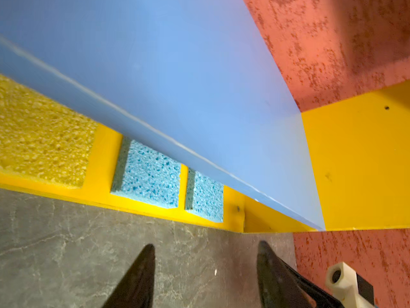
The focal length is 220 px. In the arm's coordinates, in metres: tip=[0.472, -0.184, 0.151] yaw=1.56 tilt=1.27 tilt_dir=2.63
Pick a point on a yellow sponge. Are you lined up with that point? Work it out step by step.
Yellow sponge: at (17, 129)
Going straight down, the gripper lands at: (51, 257)
Gap right in the picture ≈ -0.057 m
Gap up in the picture ≈ 0.066 m
Picture right, in the arm's axes = (cos(yaw), sin(yaw)) = (cos(1.56), sin(1.56)) = (0.011, 1.000)
Picture up, in the arm's axes = (-sin(yaw), cos(yaw)) = (-1.000, 0.011)
Move = gap right · picture right + gap up · picture up = -0.057 · (0.011, 1.000) + 0.066 · (-1.000, 0.011) = (-0.067, -0.056) m
New position = tip + move = (0.472, -0.184) + (-0.067, -0.056) = (0.405, -0.240) m
Length of the move = √((-0.067)² + (-0.056)²) = 0.087 m
Lined up (within 0.02 m)? 0.087 ≥ 0.02, so no
